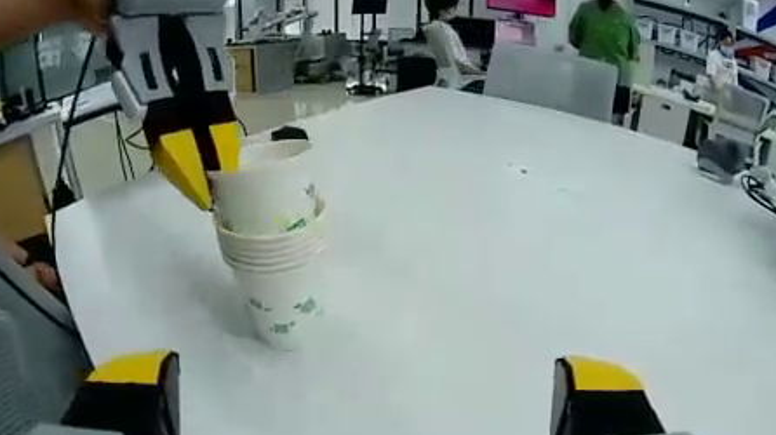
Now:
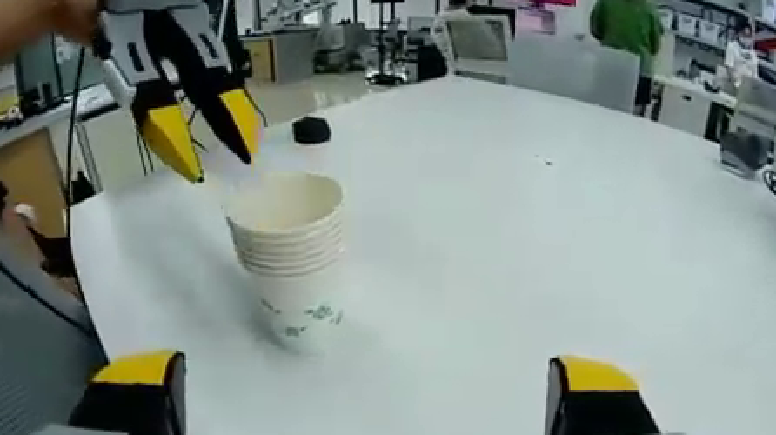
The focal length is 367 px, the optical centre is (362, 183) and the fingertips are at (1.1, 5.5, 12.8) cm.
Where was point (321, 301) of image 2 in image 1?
[309, 296]
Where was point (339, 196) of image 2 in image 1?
[323, 199]
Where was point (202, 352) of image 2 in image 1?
[190, 352]
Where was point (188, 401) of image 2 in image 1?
[182, 400]
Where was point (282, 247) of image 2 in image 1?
[271, 245]
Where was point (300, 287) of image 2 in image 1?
[288, 284]
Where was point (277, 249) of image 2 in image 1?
[265, 246]
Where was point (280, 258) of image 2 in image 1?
[269, 255]
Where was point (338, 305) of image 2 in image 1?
[322, 303]
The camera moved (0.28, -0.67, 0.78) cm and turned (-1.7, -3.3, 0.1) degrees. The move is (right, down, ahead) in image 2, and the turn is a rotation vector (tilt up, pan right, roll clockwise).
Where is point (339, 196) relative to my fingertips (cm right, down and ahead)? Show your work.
In image 1: (323, 199)
Lens distortion: small
Without the rotation = (323, 199) rotated by (1.7, 3.3, -0.1) degrees = (344, 188)
Disparity in y = 188 − 196 = -8 px, too small to triangulate
Depth by eye ≈ 22.2 cm
Right of the camera = (x − centre x) × depth / focal length = (339 − 362) × 22.2 / 367 = -1.4 cm
Down from the camera = (y − centre y) × depth / focal length = (196 − 183) × 22.2 / 367 = 0.8 cm
Offset = (right, down, depth) − fingertips = (-1.4, 0.8, 22.2) − (1.1, 5.5, 12.8) = (-2.5, -4.7, 9.4) cm
Between the fingers? no
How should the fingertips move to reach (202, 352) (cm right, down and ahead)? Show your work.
In image 1: (190, 352)
Lens distortion: too large to triangulate
Depth by eye ≈ 23.8 cm
Right of the camera ≈ -12.1 cm
Down from the camera ≈ 12.8 cm
Offset = (right, down, depth) − fingertips = (-12.1, 12.8, 23.8) − (1.1, 5.5, 12.8) = (-13.2, 7.3, 11.0) cm
Between the fingers? no
